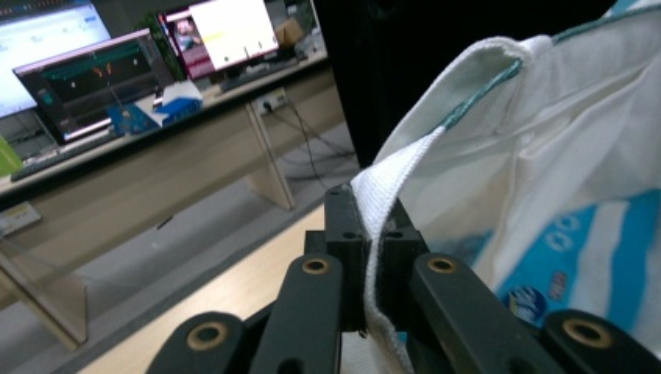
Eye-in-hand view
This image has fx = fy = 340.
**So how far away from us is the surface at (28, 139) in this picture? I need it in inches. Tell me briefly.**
Relative to the camera, the surface at (28, 139) sits at a depth of 68.9 in.

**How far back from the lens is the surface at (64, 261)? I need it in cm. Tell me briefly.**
The distance from the camera to the surface at (64, 261) is 140.3 cm.

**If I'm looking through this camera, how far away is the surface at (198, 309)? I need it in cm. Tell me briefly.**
The z-distance from the camera to the surface at (198, 309) is 52.3 cm.

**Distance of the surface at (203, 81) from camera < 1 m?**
no

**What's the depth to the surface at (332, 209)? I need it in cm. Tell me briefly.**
The camera sees the surface at (332, 209) at a depth of 10.0 cm.

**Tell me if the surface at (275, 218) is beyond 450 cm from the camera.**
no

